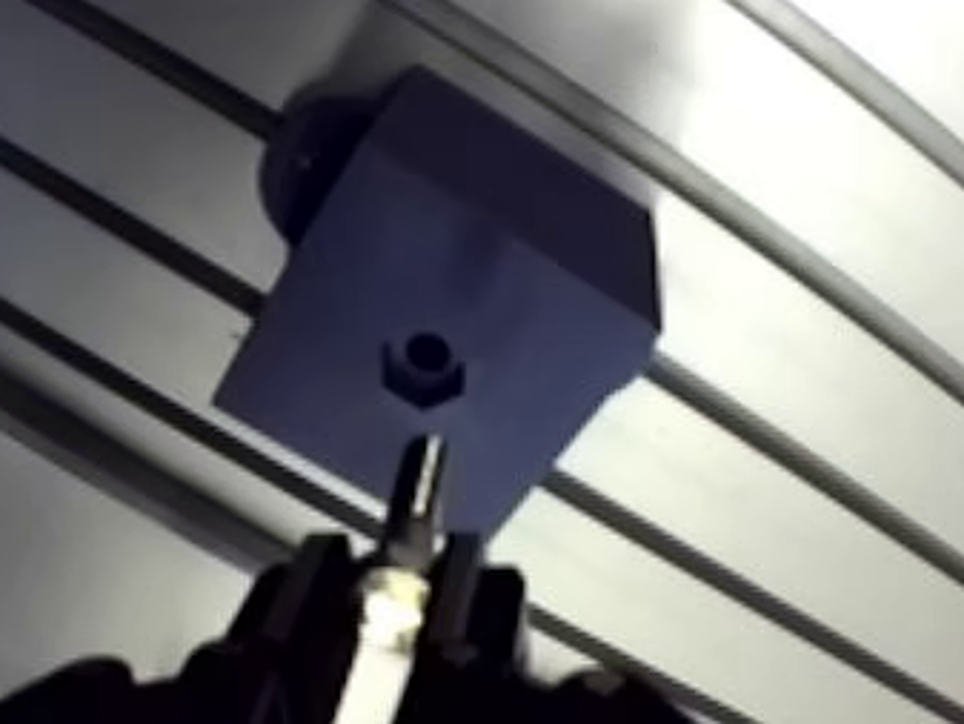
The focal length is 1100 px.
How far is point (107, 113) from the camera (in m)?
0.271
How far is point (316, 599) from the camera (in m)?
0.152
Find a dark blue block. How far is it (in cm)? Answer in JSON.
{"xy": [459, 324], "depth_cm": 22.8}
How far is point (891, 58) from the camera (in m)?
0.259
